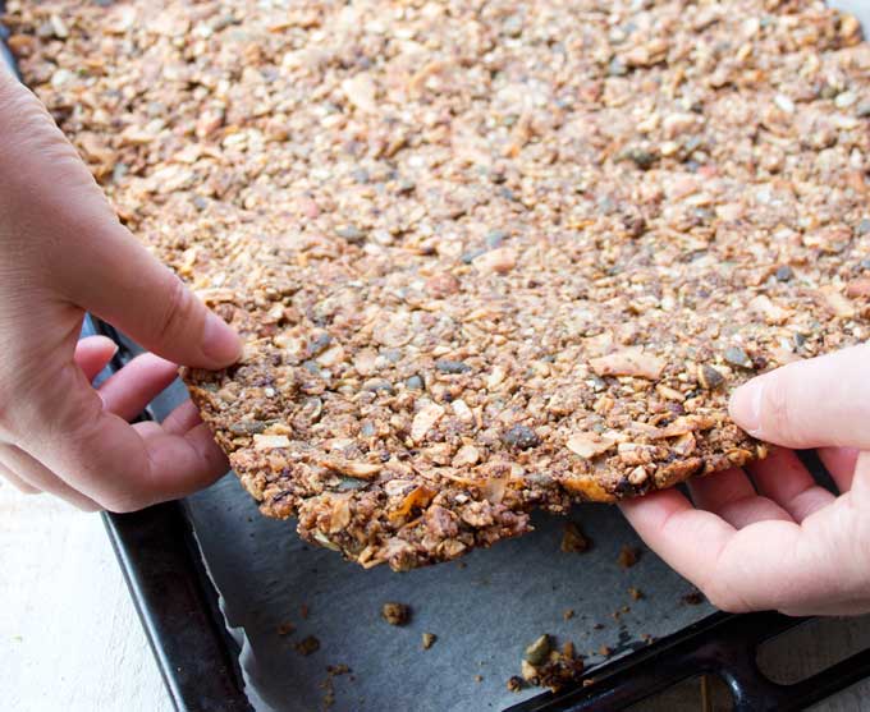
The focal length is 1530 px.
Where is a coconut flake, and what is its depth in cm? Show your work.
Pixel: (628, 364)
Edges: (589, 363), (665, 364)
Size in the image = sqrt((665 - 589)^2 + (364 - 363)^2) = 76 px
Physical size: about 2.2 cm
Distance = focal length * physical size / size in the image = 1530 * 2.2 / 76 = 44.3 cm
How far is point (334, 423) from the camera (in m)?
0.427
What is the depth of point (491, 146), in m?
0.513
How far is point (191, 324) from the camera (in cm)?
42.3
